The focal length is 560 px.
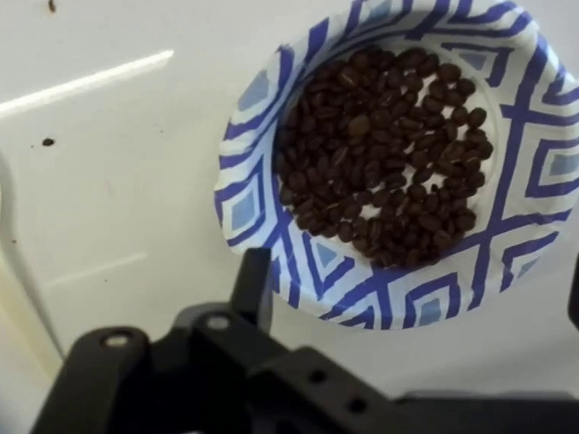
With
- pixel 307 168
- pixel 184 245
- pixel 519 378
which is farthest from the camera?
pixel 519 378

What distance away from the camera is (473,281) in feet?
0.833

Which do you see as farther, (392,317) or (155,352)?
(392,317)

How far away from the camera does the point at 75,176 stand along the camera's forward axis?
9.79 inches

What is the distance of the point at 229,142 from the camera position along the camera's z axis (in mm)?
207

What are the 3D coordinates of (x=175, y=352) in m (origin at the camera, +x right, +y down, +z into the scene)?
(-0.023, 0.027, 0.114)

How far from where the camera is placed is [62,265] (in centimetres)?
26.9

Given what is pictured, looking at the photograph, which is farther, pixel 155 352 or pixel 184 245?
pixel 184 245

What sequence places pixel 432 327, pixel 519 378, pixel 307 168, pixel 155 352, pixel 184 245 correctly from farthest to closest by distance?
1. pixel 519 378
2. pixel 432 327
3. pixel 184 245
4. pixel 307 168
5. pixel 155 352

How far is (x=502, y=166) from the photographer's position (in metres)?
0.253

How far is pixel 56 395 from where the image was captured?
0.095 metres

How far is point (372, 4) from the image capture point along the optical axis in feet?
0.615

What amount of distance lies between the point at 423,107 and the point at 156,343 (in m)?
0.167

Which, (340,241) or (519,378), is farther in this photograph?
(519,378)

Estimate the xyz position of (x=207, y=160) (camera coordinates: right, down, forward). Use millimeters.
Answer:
(-36, -25, 249)

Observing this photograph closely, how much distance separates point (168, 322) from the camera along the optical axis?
290 millimetres

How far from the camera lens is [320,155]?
242 mm

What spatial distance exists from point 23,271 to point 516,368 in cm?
27.4

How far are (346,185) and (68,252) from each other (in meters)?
0.133

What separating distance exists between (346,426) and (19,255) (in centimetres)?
22.8

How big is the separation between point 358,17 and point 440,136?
7.9cm

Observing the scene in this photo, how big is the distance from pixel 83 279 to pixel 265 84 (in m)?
0.141

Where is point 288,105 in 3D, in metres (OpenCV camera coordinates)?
(0.000, -0.046, 0.229)
